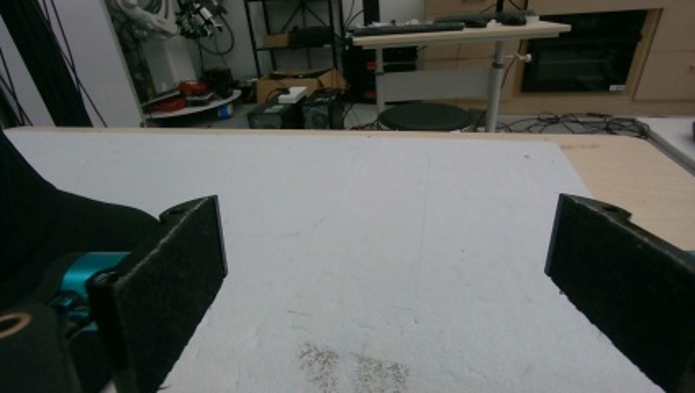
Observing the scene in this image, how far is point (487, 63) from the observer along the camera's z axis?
2393mm

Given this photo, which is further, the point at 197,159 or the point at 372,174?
the point at 197,159

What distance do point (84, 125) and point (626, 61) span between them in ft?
9.665

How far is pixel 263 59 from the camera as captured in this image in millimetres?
3301

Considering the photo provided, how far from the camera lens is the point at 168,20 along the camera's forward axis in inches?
103.64

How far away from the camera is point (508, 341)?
17.2 centimetres

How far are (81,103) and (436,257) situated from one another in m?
1.545

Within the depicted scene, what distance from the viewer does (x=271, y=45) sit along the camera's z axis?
305.9 cm

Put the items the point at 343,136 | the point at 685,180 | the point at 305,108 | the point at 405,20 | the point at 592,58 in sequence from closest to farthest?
the point at 685,180 → the point at 343,136 → the point at 305,108 → the point at 592,58 → the point at 405,20

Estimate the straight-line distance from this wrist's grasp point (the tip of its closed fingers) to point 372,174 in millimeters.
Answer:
234

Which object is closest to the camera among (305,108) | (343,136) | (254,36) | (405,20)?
(343,136)

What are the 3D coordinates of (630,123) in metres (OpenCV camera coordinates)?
(1.785, -0.457, 2.228)

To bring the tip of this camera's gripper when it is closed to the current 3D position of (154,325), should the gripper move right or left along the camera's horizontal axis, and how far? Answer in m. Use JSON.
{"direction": "left", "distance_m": 0.043}

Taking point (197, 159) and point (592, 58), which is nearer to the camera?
point (197, 159)

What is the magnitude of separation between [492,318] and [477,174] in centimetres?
17.4

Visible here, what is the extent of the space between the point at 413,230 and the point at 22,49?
153.0 centimetres

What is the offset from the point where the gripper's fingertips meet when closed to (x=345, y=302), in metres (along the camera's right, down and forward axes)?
(-0.010, 0.053, 0.089)

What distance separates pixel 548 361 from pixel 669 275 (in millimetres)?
118

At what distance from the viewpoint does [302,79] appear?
2.594 m

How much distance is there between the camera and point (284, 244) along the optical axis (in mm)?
253

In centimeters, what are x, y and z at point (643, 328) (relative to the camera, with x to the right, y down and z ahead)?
(6.0, 2.7, 7.1)

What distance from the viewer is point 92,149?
1.523 feet

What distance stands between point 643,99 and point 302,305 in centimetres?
286.9

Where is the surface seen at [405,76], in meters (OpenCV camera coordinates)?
(0.292, -0.599, 1.776)

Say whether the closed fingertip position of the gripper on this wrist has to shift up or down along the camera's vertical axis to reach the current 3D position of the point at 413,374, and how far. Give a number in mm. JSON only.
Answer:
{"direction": "down", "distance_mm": 74}

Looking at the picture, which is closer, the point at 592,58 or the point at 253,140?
the point at 253,140

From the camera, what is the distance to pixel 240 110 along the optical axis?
3106 millimetres
